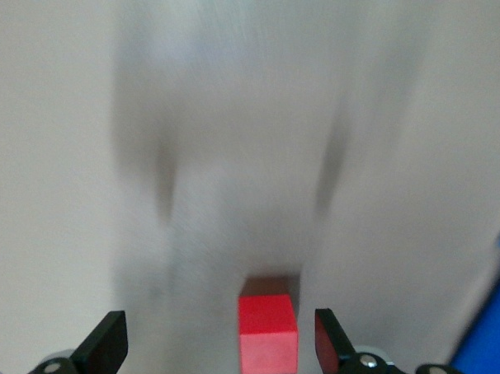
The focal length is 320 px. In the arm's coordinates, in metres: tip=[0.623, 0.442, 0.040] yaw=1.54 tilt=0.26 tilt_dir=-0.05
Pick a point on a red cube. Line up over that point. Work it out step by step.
Red cube: pixel (266, 345)
Spot straight below the gripper: (225, 263)
Error right in the image ≈ 0.024 m
Error up in the image ≈ -0.023 m
Image right, in the arm's axes = (cos(yaw), sin(yaw)) = (cos(1.54), sin(1.54)) = (0.031, 1.000)
Image up, in the arm's axes = (-sin(yaw), cos(yaw)) = (-1.000, 0.031)
Move = error right · image right + error up · image up = 0.024 · (0.031, 1.000) + (-0.023) · (-1.000, 0.031) = (0.024, 0.023) m
Goal = tip + move = (0.623, 0.442) + (0.024, 0.023) = (0.647, 0.465) m
Length of the move = √(0.024² + 0.023²) = 0.033 m
Lined up before the move (within 0.02 m)? 0.033 ≥ 0.02, so no
